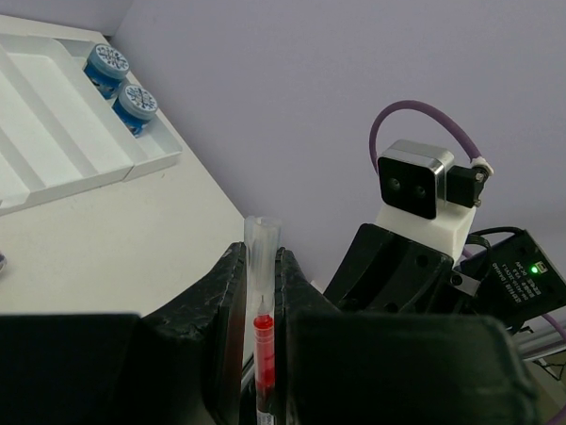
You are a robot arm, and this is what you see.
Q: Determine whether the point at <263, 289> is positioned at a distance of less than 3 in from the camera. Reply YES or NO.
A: NO
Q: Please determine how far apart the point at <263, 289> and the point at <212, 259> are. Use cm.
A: 49.5
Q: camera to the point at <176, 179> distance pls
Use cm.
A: 68.2
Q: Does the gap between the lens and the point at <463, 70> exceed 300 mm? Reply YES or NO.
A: YES
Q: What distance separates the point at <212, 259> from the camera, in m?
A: 0.631
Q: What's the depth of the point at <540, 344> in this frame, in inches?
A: 24.9
